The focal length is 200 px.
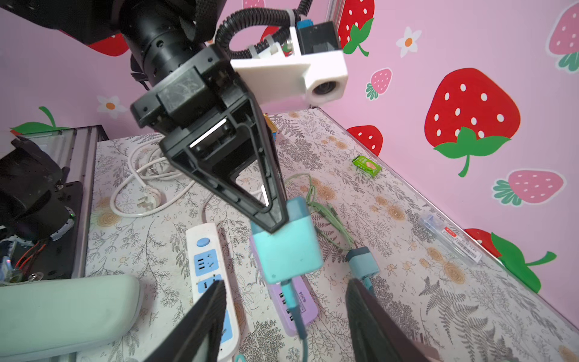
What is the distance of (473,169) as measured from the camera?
46.8 cm

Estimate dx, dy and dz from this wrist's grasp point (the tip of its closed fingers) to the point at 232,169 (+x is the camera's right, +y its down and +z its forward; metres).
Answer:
(-0.046, -0.056, 0.081)

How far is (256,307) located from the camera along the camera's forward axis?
12.46 inches

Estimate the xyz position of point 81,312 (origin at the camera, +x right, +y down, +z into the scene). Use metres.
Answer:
(-0.249, 0.156, 0.247)

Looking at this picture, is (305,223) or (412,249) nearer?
(305,223)

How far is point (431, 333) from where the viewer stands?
1.065ft

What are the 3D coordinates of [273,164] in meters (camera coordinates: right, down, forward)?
(-0.008, -0.007, 0.132)

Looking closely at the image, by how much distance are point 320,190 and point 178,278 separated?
339mm

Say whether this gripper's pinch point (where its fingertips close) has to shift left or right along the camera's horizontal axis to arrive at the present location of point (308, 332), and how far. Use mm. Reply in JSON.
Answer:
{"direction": "right", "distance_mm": 35}

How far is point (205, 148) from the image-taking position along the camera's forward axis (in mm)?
133

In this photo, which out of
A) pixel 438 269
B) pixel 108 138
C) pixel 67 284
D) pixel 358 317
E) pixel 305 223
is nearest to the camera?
pixel 358 317

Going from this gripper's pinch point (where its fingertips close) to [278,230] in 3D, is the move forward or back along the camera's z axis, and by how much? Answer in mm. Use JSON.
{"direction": "forward", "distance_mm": 39}

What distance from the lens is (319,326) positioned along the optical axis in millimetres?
310

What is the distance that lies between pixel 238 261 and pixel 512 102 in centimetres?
59.6

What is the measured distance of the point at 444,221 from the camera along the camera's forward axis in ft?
1.622

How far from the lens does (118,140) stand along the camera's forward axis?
53.6 cm

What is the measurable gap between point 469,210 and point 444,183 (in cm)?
7.8

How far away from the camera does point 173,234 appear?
378 millimetres

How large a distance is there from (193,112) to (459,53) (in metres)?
0.586

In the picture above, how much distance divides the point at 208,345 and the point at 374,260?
362 mm

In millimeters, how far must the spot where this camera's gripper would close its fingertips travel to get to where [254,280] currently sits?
278

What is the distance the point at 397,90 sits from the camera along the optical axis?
1.892 feet

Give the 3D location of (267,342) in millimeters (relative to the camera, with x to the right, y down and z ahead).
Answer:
(-27, 221, 288)

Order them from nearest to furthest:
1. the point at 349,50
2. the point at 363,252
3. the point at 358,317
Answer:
the point at 358,317 → the point at 363,252 → the point at 349,50

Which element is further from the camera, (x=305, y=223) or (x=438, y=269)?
(x=438, y=269)

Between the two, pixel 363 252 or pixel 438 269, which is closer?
pixel 363 252

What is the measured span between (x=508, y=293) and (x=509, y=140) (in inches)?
11.04
